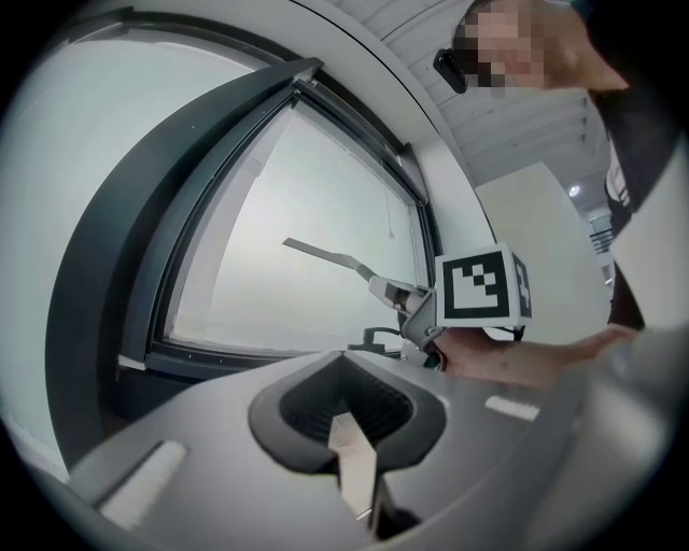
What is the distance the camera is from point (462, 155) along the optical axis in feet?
3.700

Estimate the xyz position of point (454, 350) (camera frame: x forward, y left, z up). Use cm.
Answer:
(12.2, -9.9, -6.7)

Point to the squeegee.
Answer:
(333, 257)

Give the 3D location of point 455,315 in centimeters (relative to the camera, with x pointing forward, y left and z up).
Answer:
(10.7, -8.4, -3.0)

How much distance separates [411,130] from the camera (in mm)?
934

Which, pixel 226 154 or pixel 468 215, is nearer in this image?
pixel 226 154

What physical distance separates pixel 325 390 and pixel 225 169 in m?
0.316

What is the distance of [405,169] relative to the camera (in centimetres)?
99.2

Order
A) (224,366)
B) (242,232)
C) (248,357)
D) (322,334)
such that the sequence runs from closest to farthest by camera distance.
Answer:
(224,366) < (248,357) < (242,232) < (322,334)

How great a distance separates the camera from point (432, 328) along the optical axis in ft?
0.409

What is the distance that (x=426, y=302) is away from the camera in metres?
0.134

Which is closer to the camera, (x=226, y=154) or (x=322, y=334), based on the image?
(x=226, y=154)

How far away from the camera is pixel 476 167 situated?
4.301ft

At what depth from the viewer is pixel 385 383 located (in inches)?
2.66

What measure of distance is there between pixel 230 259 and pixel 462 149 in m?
2.098

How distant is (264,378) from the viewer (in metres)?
0.067

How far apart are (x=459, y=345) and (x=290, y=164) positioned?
0.487 meters

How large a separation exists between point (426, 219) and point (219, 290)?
871 millimetres
